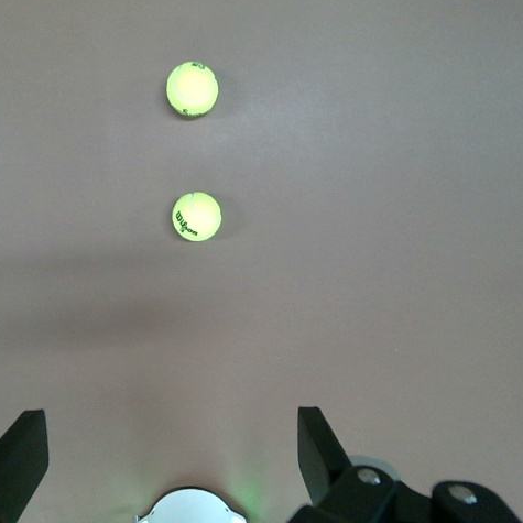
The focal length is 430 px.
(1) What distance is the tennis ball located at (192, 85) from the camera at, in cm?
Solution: 53.9
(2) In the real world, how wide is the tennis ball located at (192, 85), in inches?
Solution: 2.6
